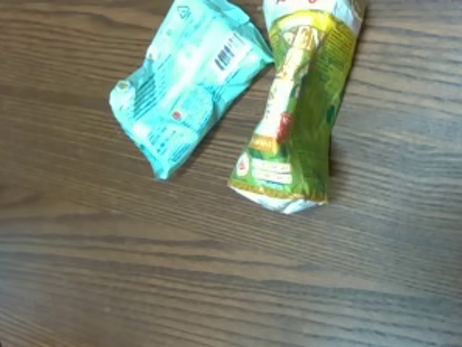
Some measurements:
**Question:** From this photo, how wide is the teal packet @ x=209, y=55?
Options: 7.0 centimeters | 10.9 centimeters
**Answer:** 7.0 centimeters

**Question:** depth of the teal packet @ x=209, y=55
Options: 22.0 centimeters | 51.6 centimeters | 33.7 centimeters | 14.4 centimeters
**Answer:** 33.7 centimeters

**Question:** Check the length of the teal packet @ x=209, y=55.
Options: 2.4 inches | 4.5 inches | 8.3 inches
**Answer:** 4.5 inches

